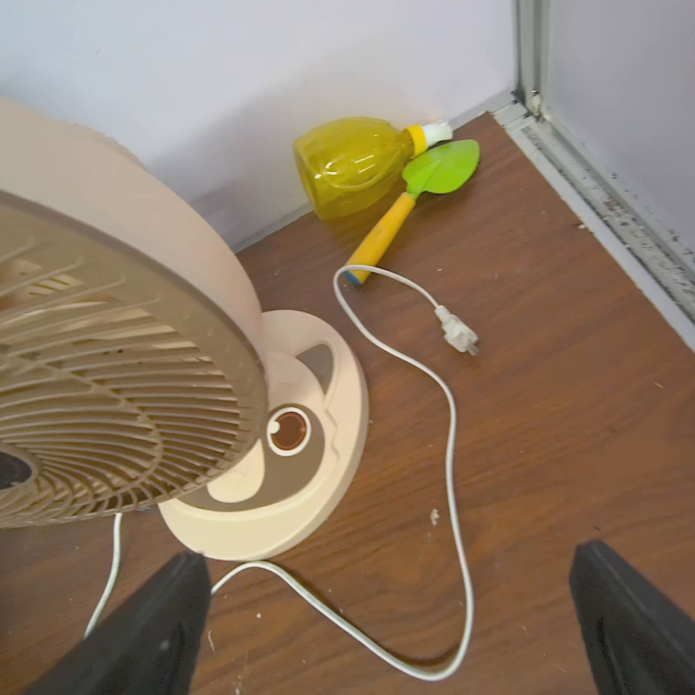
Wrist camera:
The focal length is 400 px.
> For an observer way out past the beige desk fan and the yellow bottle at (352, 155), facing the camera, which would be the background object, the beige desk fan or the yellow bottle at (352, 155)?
the beige desk fan
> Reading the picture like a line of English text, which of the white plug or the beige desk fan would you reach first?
the beige desk fan
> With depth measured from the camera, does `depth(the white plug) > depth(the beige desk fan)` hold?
yes
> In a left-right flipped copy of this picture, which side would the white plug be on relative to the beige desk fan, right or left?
left
